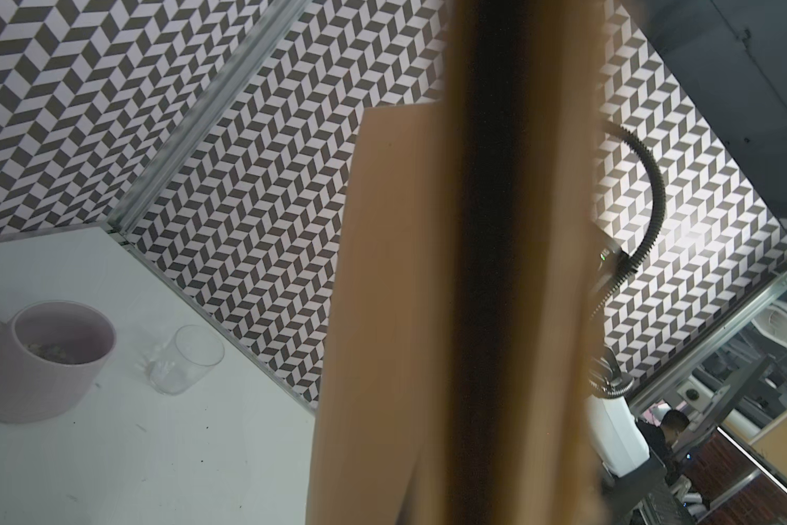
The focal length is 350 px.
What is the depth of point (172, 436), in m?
0.49
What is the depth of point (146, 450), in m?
0.45
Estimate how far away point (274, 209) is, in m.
0.69
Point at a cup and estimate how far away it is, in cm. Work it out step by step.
Pixel: (34, 370)
Opposite edges: (14, 316), (30, 421)
Apparent span = √((30 − 14)² + (421 − 316)²) = 106 px
Physical span ≈ 10.9 cm
Depth = focal length × physical span / apparent span = 350 × 10.9 / 106 = 36.0 cm
